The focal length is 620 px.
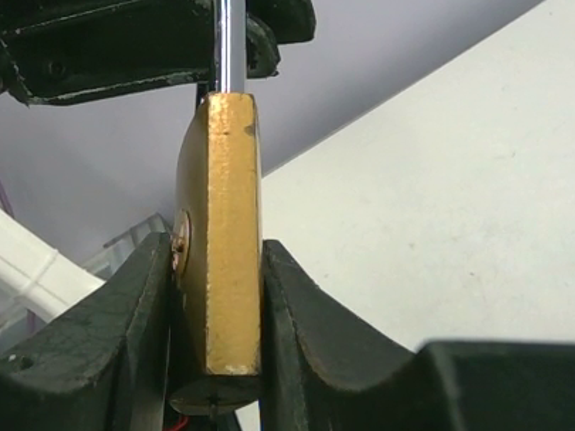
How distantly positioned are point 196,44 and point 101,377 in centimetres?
10.8

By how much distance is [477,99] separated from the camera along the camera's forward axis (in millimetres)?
769

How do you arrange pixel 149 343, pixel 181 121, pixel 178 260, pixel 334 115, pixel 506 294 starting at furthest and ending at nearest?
1. pixel 334 115
2. pixel 181 121
3. pixel 506 294
4. pixel 178 260
5. pixel 149 343

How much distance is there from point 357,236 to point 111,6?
573mm

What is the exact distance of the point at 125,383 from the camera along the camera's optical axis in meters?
0.08

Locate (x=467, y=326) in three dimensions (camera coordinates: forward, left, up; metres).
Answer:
(0.590, -0.163, -0.101)

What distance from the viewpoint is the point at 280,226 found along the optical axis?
2.510 feet

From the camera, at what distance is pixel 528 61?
2.543 feet

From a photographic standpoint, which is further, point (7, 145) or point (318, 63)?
point (318, 63)

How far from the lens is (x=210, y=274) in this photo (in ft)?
0.32

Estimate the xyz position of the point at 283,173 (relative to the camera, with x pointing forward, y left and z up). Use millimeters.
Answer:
(822, 8, 56)

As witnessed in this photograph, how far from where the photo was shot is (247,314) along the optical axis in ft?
0.32

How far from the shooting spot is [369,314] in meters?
0.64

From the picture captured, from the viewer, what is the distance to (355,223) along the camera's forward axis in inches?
28.34

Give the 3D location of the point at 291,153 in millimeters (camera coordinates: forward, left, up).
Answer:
(892, -4, 90)

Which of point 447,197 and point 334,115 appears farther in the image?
point 334,115

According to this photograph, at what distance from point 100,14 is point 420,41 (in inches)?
30.18

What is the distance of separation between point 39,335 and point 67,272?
1.527 feet

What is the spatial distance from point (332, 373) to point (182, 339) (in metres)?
0.04

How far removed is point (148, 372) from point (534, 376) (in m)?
0.07

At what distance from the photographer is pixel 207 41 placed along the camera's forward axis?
0.15 m

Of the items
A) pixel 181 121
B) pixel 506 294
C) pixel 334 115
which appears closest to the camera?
pixel 506 294

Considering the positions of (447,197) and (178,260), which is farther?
(447,197)
